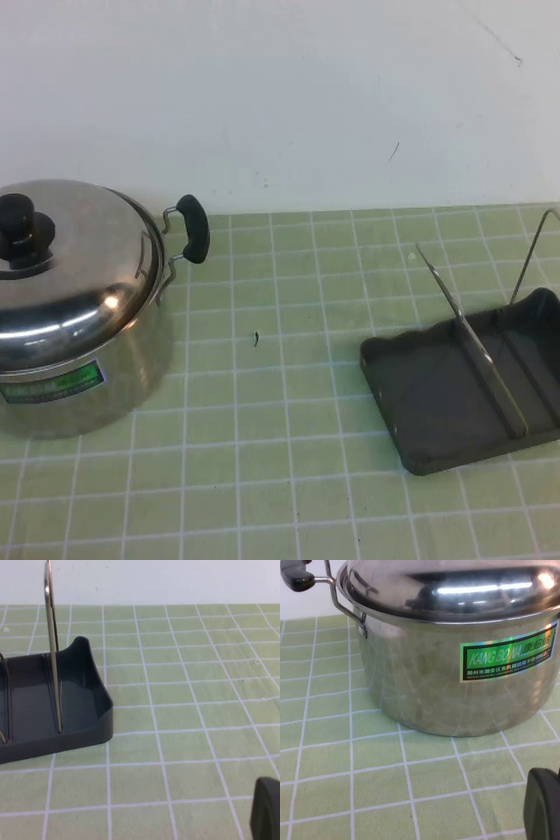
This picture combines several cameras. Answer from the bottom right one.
> does the camera sit more than 4.7 inches from the green label seen at (506, 651)
(Y/N)
Y
> Which has the lower depth value, point (450, 677) or point (291, 730)?
Point (450, 677) is in front.
> Tell me the distance from the viewpoint to point (404, 821).
Approximately 10.4 inches.
> Point (289, 795) vs point (375, 726): is the first one nearer the camera? (Y/N)
Y
> Point (317, 789) is how far from the green label seen at (506, 651)?
It's about 7.5 inches.
> Checking: how far is point (290, 676) from my camera right now?
Point (290, 676) sits about 17.1 inches away.
